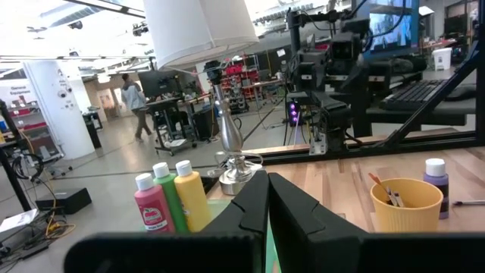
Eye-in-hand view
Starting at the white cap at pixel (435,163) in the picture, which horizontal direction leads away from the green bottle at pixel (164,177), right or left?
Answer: right
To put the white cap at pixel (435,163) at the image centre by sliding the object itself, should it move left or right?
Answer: left
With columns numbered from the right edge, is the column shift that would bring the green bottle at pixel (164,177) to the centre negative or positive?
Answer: negative
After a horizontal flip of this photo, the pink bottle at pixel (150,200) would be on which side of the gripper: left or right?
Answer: right
